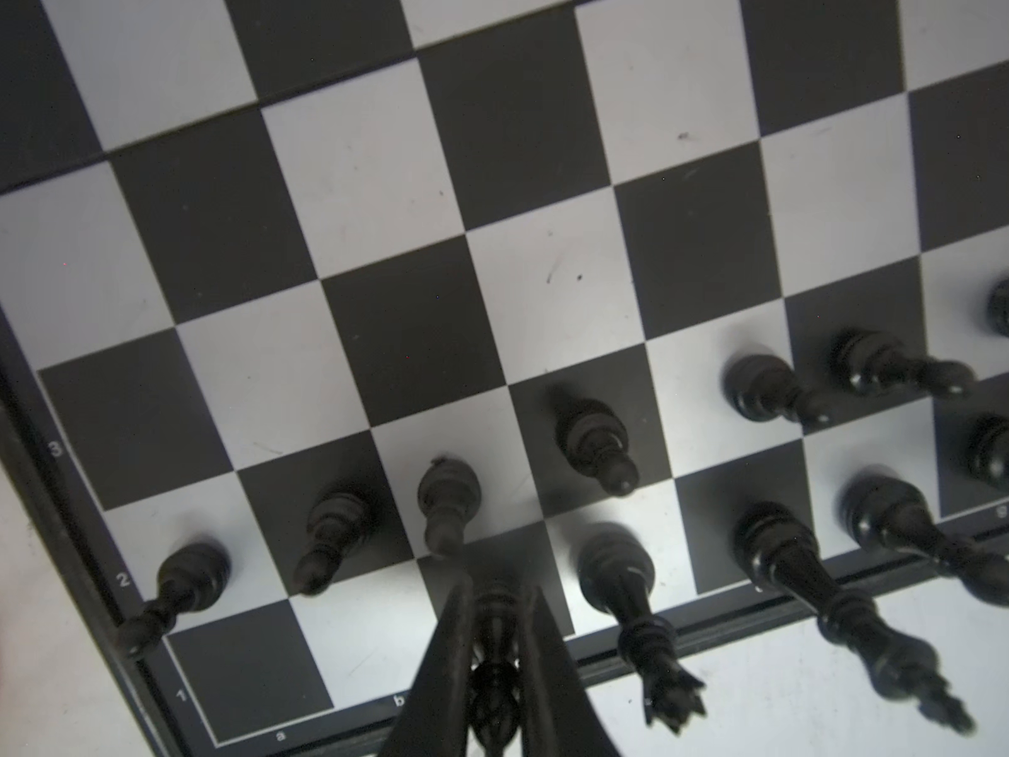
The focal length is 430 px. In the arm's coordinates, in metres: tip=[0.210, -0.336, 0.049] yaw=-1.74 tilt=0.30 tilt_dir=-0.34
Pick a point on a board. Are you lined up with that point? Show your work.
Board: pixel (294, 232)
Spot straight below the gripper: (494, 614)
Offset right in the picture ≈ -0.045 m
Offset up in the picture ≈ 0.079 m
Picture right, in the arm's axes = (cos(yaw), sin(yaw)) = (cos(-1.74), sin(-1.74)) = (-0.168, -0.986)
Picture up, in the arm's axes = (-sin(yaw), cos(yaw)) = (0.986, -0.168)
Move = offset right × picture right + offset up × picture up = -0.045 × (-0.168, -0.986) + 0.079 × (0.986, -0.168) = (0.085, 0.031) m
New position = tip + move = (0.210, -0.336) + (0.085, 0.031) = (0.295, -0.305) m
Distance to move = √(0.085² + 0.031²) = 0.090 m
Lined up (within 0.02 m)? 0.090 ≥ 0.02, so no
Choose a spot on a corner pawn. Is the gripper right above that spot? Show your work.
Corner pawn: pixel (193, 574)
Spot straight below the gripper: (494, 614)
Offset right in the picture ≈ -0.073 m
Offset up in the picture ≈ 0.002 m
Picture right, in the arm's axes = (cos(yaw), sin(yaw)) = (cos(-1.74), sin(-1.74)) = (-0.168, -0.986)
Picture up, in the arm's axes = (-sin(yaw), cos(yaw)) = (0.986, -0.168)
Move = offset right × picture right + offset up × picture up = -0.073 × (-0.168, -0.986) + 0.002 × (0.986, -0.168) = (0.014, 0.072) m
New position = tip + move = (0.210, -0.336) + (0.014, 0.072) = (0.224, -0.264) m
Distance to move = √(0.014² + 0.072²) = 0.073 m
Lined up (within 0.02 m)? 0.073 ≥ 0.02, so no
